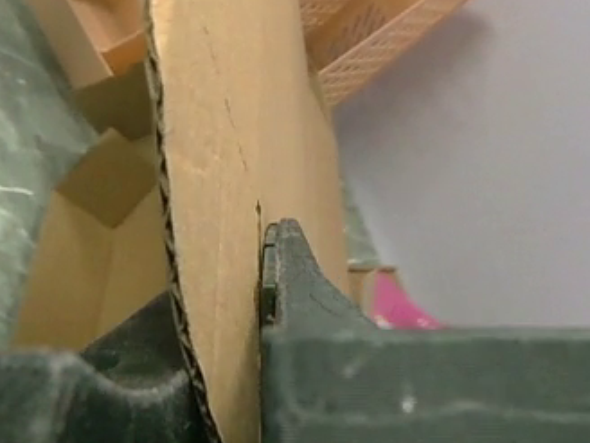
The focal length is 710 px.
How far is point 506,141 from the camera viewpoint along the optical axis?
27.48 inches

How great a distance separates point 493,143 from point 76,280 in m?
0.43

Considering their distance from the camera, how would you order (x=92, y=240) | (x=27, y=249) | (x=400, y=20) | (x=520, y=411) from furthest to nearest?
(x=400, y=20) → (x=92, y=240) → (x=27, y=249) → (x=520, y=411)

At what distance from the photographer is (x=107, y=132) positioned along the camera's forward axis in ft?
1.62

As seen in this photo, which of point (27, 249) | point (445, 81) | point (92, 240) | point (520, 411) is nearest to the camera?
point (520, 411)

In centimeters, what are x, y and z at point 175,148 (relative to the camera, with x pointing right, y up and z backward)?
(-1.4, 0.9, -8.3)

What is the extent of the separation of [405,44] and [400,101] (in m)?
0.09

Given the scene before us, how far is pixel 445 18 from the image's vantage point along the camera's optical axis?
27.66 inches

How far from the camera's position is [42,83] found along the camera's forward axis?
0.55m

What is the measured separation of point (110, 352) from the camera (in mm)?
81

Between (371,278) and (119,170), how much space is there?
0.20 m

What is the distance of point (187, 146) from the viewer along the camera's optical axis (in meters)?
0.09

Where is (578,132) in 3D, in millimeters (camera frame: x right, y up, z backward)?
(261, 82, -646)

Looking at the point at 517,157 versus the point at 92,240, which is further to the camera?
the point at 517,157

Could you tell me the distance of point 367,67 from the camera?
2.341 feet

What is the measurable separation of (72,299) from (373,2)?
0.46 m

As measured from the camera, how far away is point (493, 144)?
0.71 meters

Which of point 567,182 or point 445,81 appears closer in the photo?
point 567,182

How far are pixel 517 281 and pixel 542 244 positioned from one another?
0.144 feet

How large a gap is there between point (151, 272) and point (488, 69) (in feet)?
1.37

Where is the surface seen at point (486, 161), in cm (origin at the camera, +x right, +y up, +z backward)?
(19.3, 6.1, -71.2)

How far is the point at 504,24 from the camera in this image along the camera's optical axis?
70.6 cm

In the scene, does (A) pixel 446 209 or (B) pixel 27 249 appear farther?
(A) pixel 446 209
